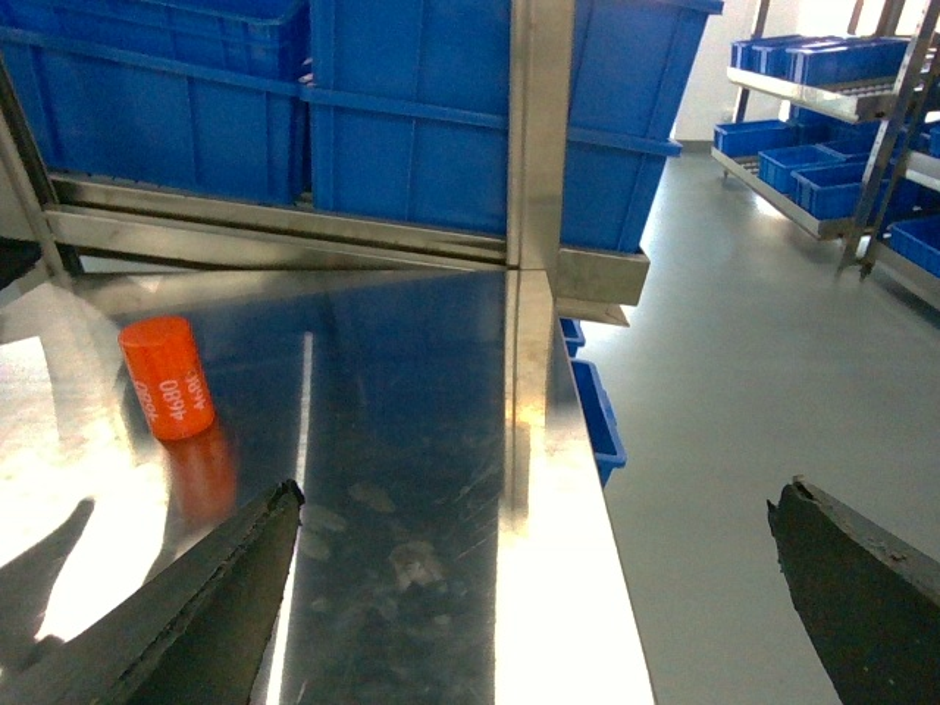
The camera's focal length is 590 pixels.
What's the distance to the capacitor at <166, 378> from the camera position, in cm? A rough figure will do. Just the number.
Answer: 42
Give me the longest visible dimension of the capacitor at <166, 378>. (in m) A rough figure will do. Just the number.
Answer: 0.09
